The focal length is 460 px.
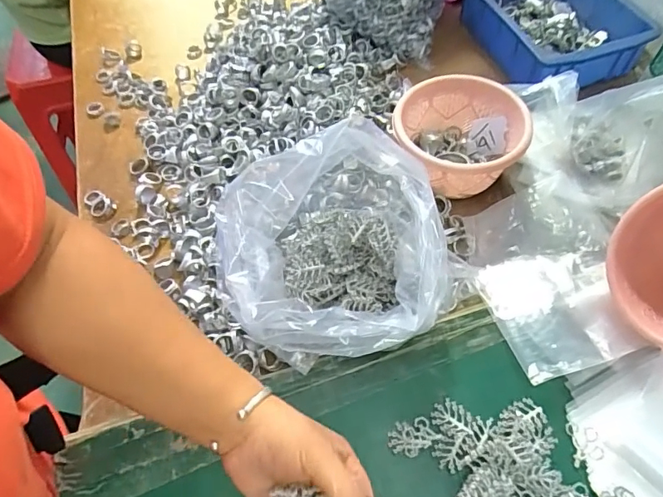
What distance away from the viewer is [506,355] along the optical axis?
44.2cm

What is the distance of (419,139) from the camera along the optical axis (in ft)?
1.839

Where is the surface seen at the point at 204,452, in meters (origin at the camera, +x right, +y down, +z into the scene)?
(-0.112, 0.180, 0.410)

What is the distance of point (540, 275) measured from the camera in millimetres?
476

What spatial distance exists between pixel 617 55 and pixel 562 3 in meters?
0.161

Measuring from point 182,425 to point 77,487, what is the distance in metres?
0.169

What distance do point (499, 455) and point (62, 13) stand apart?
124.8cm

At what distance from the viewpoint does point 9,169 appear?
0.236 meters

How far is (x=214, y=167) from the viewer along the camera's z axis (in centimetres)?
56.0

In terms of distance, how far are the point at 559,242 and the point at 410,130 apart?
0.713ft

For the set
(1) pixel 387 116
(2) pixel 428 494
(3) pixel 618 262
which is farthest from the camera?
(1) pixel 387 116

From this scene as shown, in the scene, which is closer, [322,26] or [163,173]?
[163,173]

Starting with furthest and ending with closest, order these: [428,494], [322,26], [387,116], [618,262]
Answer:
[322,26]
[387,116]
[618,262]
[428,494]

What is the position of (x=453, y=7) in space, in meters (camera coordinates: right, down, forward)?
(0.195, -0.386, 0.741)

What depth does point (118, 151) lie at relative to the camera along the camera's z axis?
63.5 cm

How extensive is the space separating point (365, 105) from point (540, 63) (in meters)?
0.239

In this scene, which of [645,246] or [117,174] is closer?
[645,246]

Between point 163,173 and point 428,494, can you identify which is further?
point 163,173

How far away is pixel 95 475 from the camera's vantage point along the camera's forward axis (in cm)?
40.3

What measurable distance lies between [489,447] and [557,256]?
211 mm

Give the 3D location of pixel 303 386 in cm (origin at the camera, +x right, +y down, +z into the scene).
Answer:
(-2.6, 13.0, 43.6)

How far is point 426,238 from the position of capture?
34.8cm

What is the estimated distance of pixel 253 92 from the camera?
631 mm
